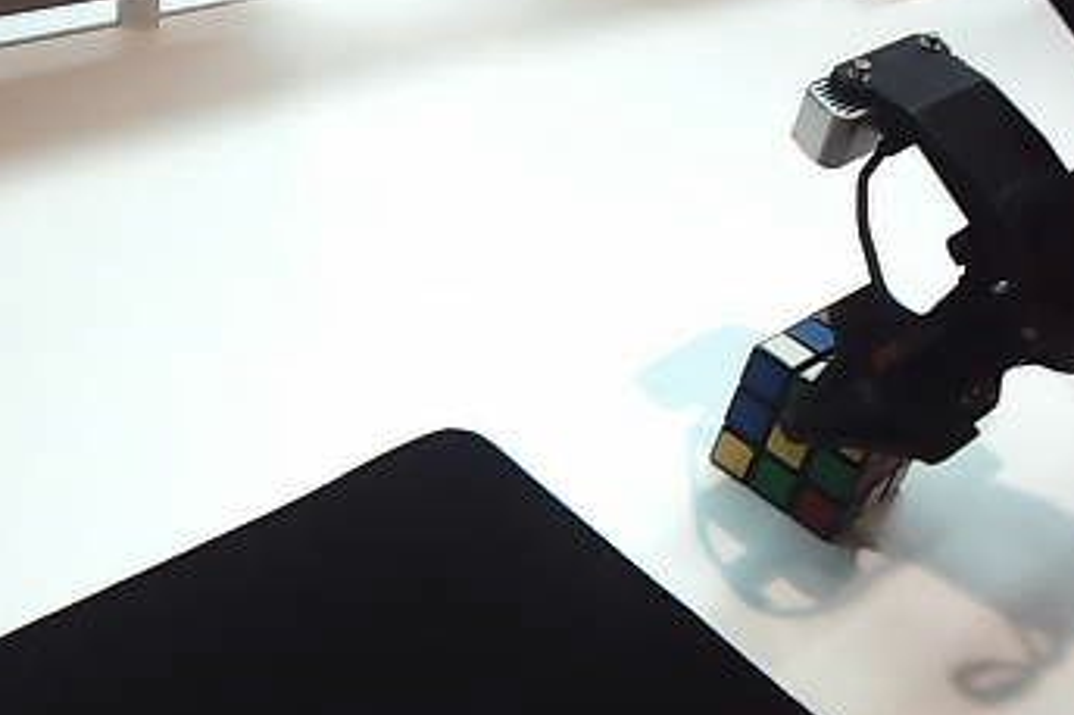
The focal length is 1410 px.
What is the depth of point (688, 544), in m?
0.530
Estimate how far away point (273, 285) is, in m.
0.615
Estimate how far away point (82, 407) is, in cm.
53.3
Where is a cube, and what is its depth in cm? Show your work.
Location: (819, 485)
Edge pixels: (752, 353), (846, 529)
Size in the image = sqrt((846 - 752)^2 + (529 - 353)^2) = 200 px
Physical size: about 7.5 cm
Distance = focal length * physical size / size in the image = 1410 * 7.5 / 200 = 52.9 cm
